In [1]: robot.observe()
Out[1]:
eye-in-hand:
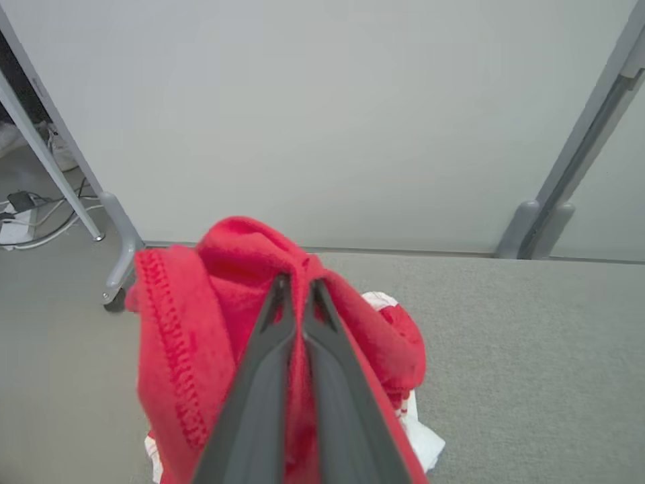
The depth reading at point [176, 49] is 53.3 cm.
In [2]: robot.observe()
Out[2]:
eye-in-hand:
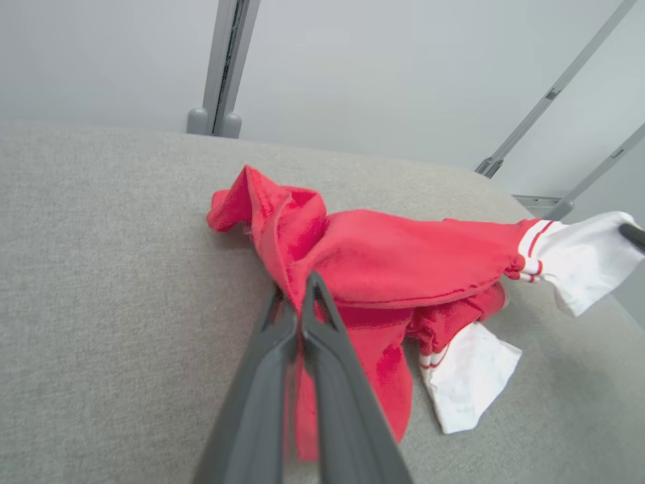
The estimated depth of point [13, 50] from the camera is 46.3 cm.
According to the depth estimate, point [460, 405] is 23.4 cm from the camera.
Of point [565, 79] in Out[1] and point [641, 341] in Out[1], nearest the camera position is point [641, 341] in Out[1].
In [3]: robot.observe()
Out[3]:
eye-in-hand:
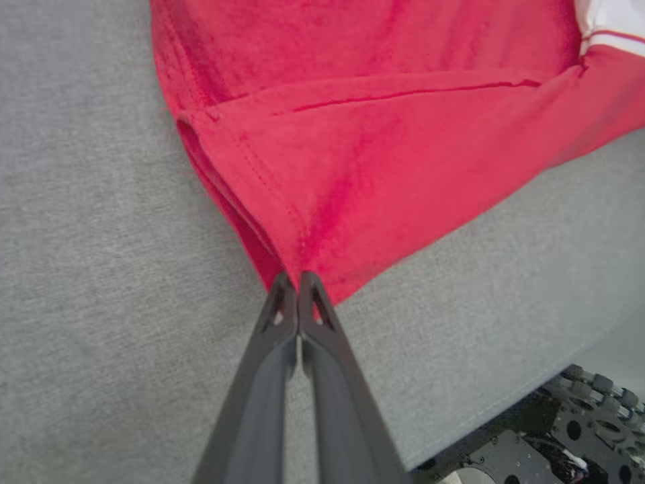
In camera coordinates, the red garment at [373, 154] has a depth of 16.4 cm.
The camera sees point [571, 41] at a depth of 22.7 cm.
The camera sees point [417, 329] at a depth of 16.9 cm.
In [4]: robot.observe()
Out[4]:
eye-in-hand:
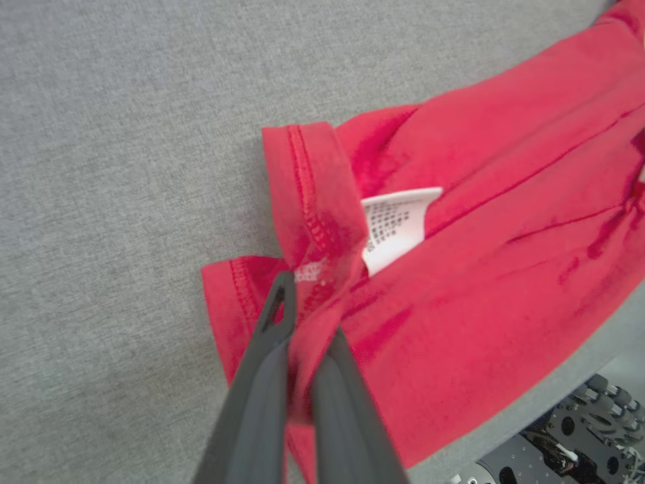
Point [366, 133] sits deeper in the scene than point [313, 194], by 3.2 cm.
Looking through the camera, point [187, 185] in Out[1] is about 72.8 cm away.
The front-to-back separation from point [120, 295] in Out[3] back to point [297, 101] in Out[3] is 2.9 cm.
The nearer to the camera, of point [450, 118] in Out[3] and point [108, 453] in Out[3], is point [108, 453] in Out[3].
